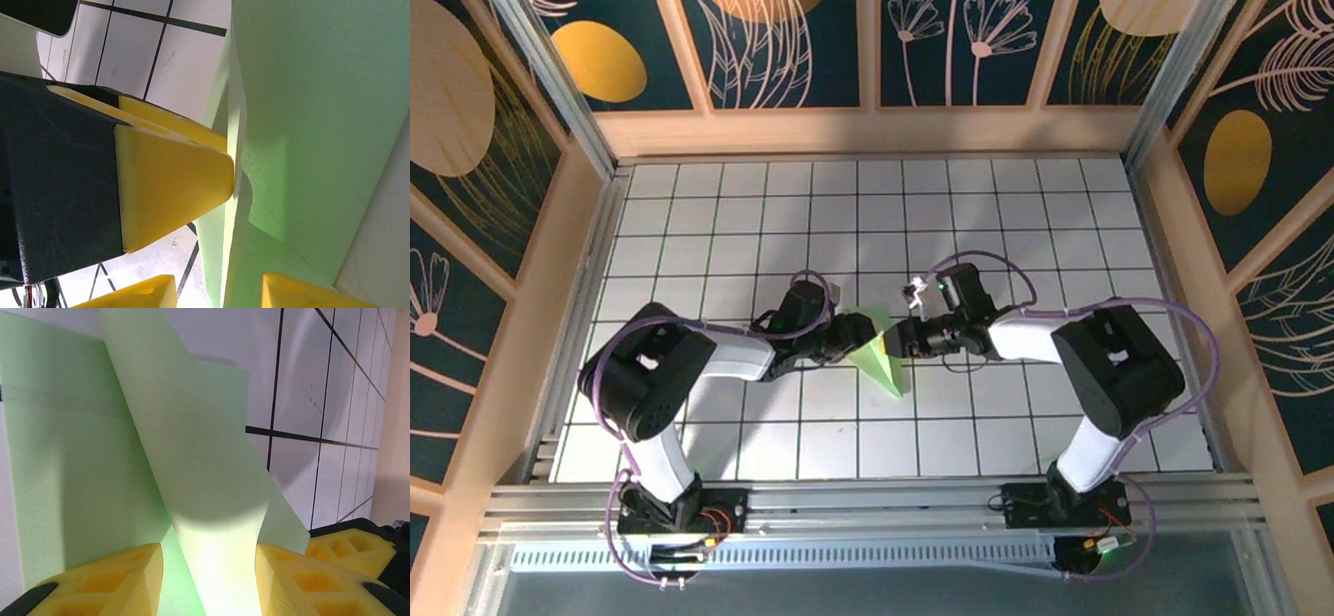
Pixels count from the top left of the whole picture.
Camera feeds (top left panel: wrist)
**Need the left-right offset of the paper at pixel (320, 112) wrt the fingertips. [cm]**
Best guess: 3.9cm right.

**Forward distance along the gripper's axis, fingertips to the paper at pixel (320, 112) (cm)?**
Around 4.2cm forward.

